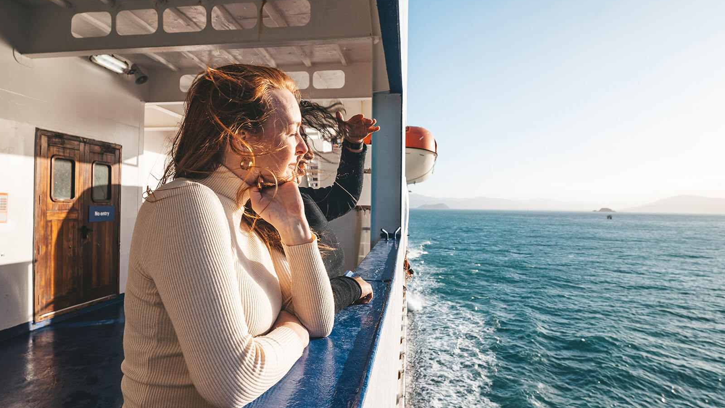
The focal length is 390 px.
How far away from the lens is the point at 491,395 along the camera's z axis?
796 cm

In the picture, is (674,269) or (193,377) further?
(674,269)

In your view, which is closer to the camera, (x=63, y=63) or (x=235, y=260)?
(x=235, y=260)

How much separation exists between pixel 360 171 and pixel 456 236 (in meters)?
55.2

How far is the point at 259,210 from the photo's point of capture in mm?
1067

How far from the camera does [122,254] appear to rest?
21.2 feet

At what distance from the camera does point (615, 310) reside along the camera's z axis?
17.1 m

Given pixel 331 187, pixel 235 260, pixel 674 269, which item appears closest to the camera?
pixel 235 260

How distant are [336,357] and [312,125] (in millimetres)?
951

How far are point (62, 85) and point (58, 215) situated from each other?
1811 millimetres

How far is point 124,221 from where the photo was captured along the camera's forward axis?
6.53 meters

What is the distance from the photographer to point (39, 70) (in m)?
4.96

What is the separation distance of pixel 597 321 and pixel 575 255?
24.1 metres

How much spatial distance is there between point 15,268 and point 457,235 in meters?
54.9

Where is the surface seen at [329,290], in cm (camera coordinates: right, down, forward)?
(-10, 26, 119)

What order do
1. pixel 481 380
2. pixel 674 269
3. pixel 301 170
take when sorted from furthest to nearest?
pixel 674 269 > pixel 481 380 > pixel 301 170

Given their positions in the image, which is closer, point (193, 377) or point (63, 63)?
point (193, 377)

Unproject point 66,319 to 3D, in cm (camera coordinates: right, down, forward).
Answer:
(-418, 163, 538)

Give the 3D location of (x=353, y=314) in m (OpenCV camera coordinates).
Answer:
(-0.04, 0.47, 1.65)

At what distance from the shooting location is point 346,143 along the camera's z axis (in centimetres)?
213

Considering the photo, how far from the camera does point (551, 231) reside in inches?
2672

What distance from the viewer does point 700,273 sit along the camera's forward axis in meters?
30.4

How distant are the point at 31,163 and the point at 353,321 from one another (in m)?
5.51
